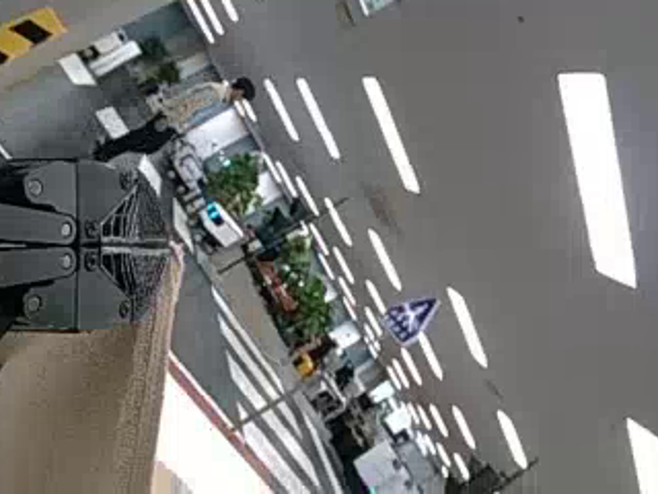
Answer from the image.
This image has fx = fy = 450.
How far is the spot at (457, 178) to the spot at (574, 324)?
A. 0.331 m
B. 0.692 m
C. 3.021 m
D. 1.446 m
D. 1.446 m
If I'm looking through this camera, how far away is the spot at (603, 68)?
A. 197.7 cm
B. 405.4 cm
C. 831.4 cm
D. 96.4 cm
A. 197.7 cm
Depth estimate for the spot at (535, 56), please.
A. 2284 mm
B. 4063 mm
A. 2284 mm
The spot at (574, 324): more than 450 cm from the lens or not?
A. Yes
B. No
B. No
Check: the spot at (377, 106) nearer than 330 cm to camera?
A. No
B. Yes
A. No
